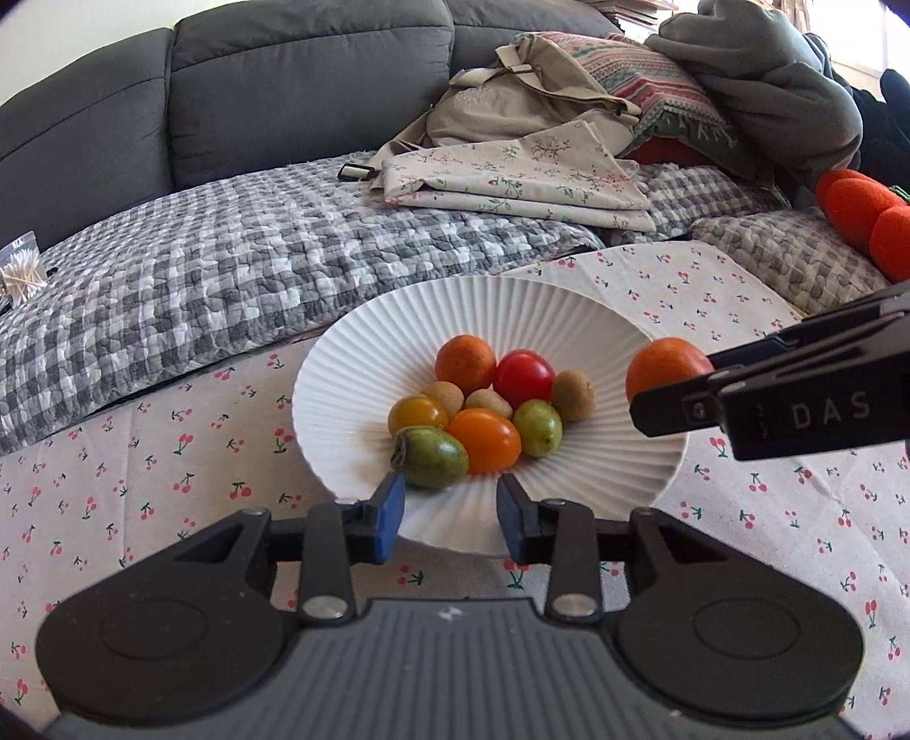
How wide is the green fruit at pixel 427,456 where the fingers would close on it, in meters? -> 0.033 meters
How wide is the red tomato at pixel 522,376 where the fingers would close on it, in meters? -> 0.035 meters
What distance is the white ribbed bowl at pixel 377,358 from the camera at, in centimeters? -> 26.0 centimeters
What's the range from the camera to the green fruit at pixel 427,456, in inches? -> 7.0 inches
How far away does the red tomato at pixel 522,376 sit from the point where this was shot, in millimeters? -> 236 millimeters
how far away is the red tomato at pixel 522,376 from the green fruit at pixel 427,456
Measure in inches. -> 3.3 inches
